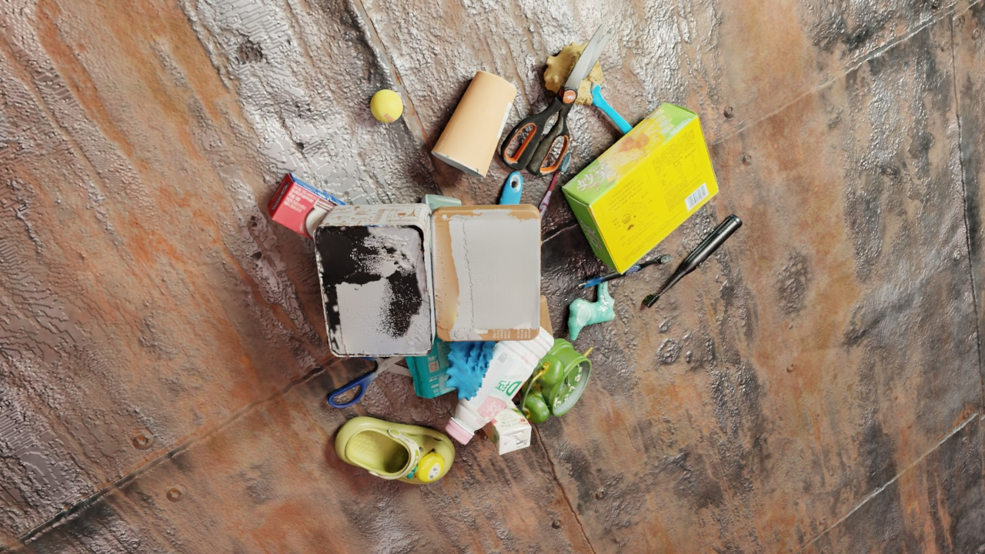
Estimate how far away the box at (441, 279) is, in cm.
85.4
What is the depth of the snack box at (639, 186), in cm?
104.2
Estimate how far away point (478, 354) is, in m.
0.94
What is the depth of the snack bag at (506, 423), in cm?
112.5
